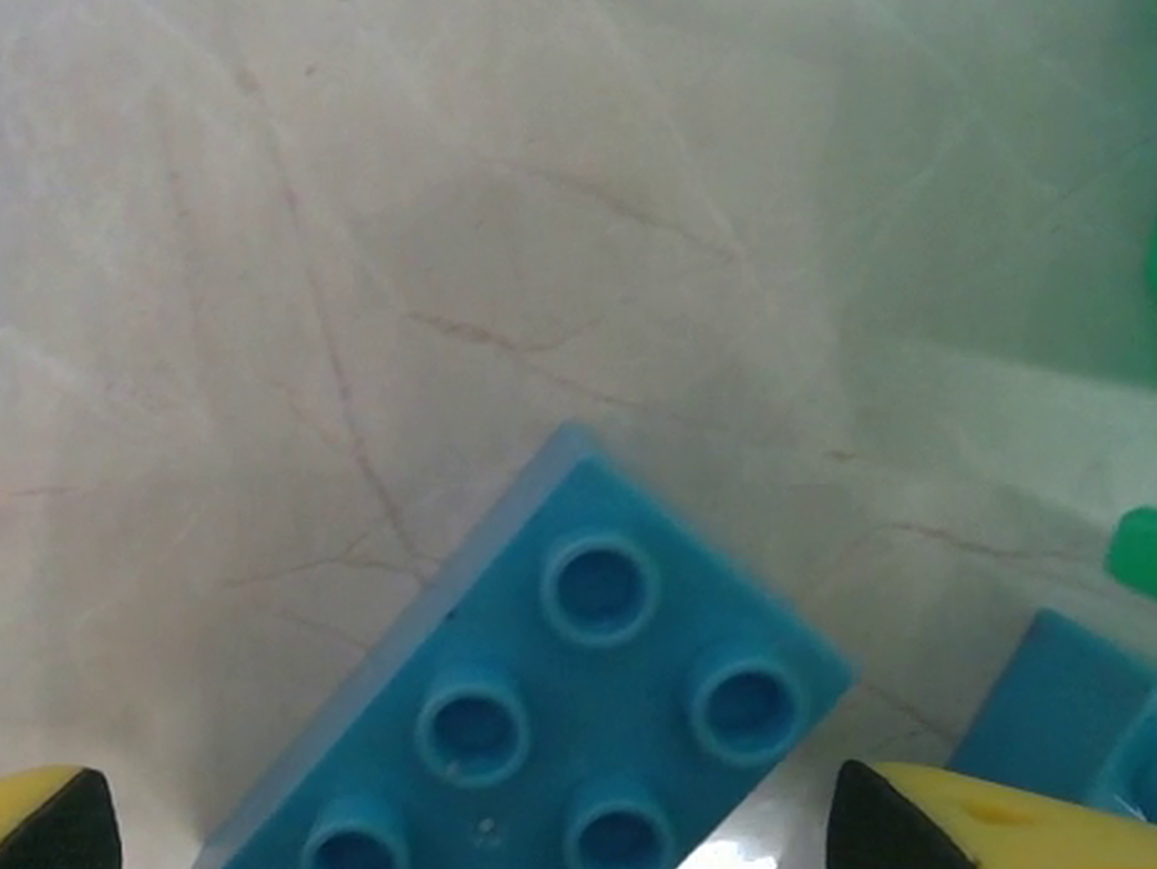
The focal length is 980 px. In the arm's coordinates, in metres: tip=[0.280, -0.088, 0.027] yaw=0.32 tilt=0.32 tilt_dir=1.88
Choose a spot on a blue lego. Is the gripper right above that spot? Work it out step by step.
Blue lego: pixel (505, 805)
Where the gripper would land: (473, 816)
Offset right in the picture ≈ 0.003 m
Offset up in the picture ≈ 0.005 m
Picture right, in the arm's axes = (cos(yaw), sin(yaw)) = (cos(0.32), sin(0.32)) = (0.949, 0.315)
Picture up, in the arm's axes = (-sin(yaw), cos(yaw)) = (-0.315, 0.949)
Move = offset right × picture right + offset up × picture up = 0.003 × (0.949, 0.315) + 0.005 × (-0.315, 0.949) = (0.001, 0.006) m
Target = tip + move = (0.280, -0.088) + (0.001, 0.006) = (0.281, -0.082) m
Distance to move = √(0.001² + 0.006²) = 0.006 m
Lined up (within 0.02 m)? 0.006 < 0.02, so yes
